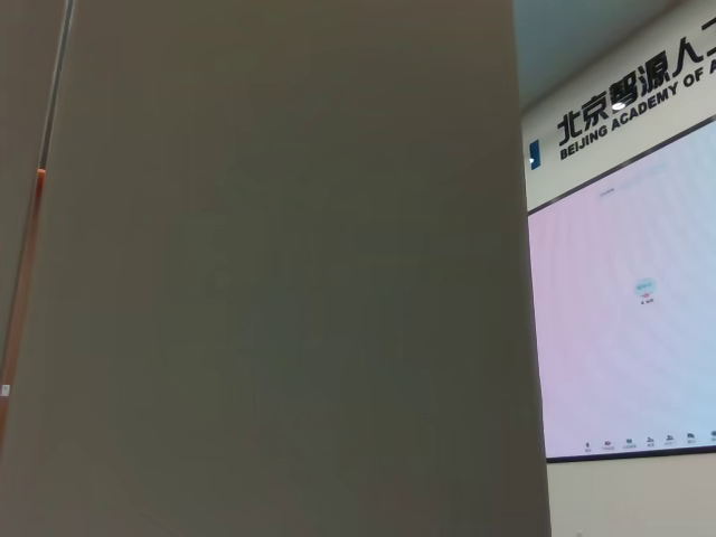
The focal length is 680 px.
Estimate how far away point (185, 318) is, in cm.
44.1
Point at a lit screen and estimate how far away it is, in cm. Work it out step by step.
Pixel: (625, 303)
Edges: (622, 169), (622, 455)
Size in pixels = 455 - 169 = 286 px
Physical size ~ 236.0 cm
Depth = focal length * physical size / size in pixels = 680 * 236.0 / 286 = 561.1 cm
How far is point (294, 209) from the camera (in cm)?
49.8
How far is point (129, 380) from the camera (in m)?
0.416
